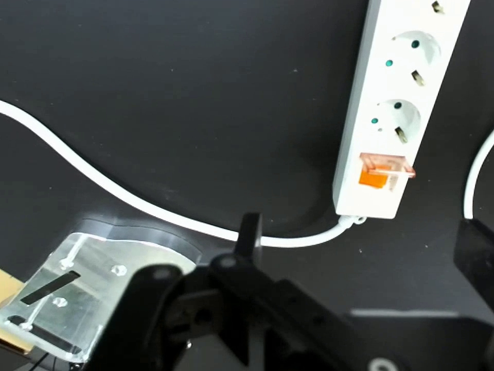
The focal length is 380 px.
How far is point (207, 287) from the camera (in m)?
0.112
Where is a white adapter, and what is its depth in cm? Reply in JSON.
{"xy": [412, 27], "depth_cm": 22.6}
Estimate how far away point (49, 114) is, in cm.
30.1
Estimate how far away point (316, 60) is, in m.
0.269
